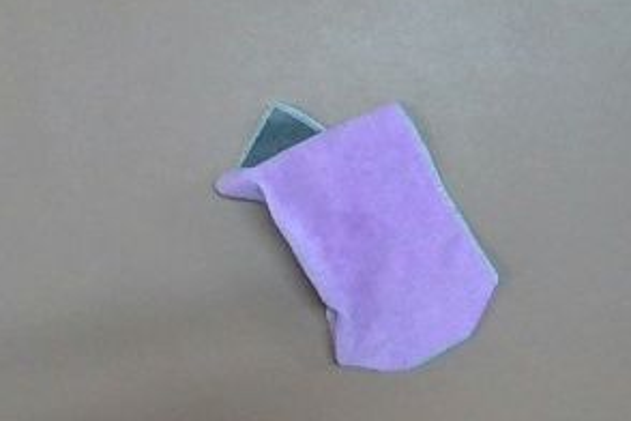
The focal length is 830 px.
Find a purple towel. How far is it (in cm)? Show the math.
Location: (374, 228)
Edge pixels: (281, 108), (448, 347)
Size in pixels = √((448 - 281)² + (347 - 108)²) = 292 px
True size ≈ 21.6 cm
Distance from the camera = focal length · true size / size in pixels = 830 · 21.6 / 292 = 61.4 cm
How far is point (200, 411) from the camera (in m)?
0.64
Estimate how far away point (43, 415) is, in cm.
64.4
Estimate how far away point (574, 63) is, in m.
0.59
